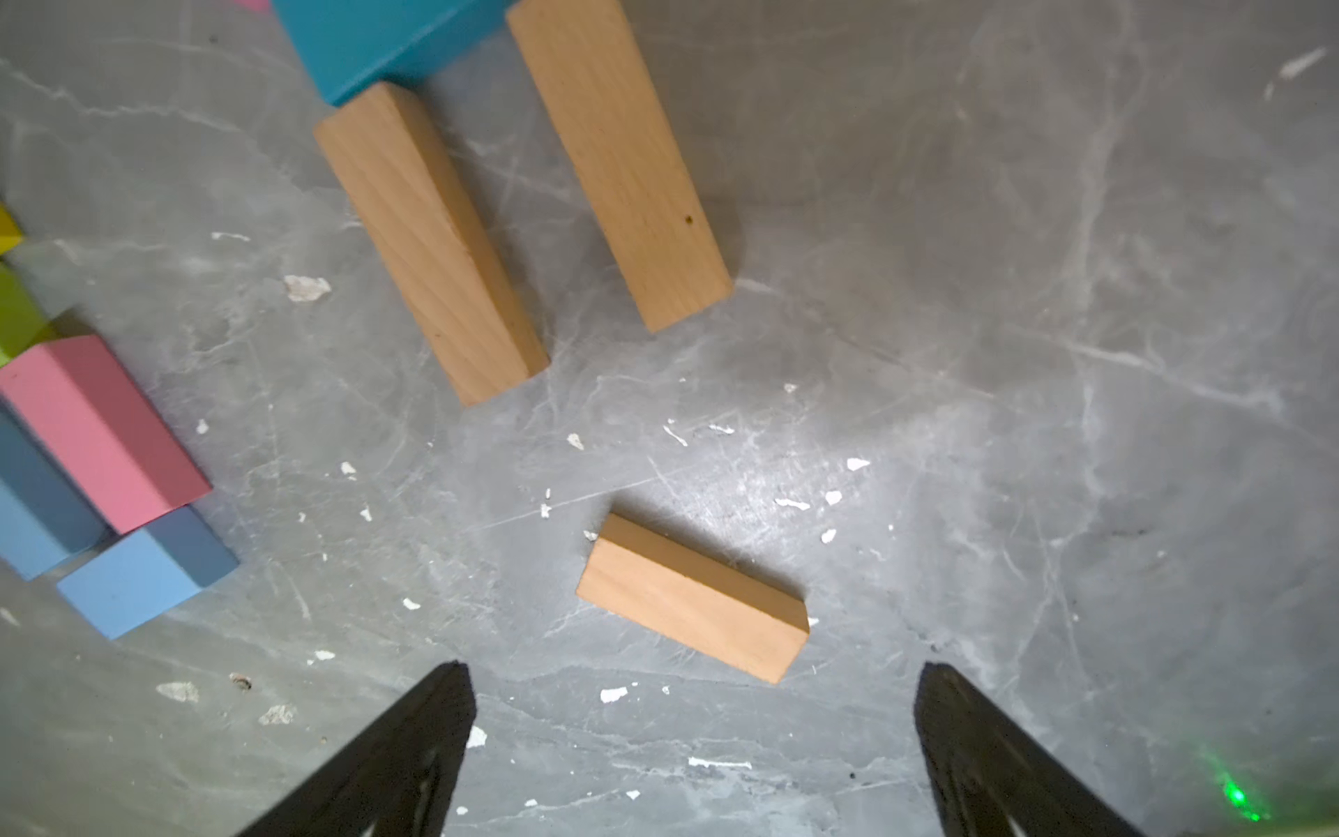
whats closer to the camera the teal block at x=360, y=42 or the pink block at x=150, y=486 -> The teal block.
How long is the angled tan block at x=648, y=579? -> About 2.9 in.
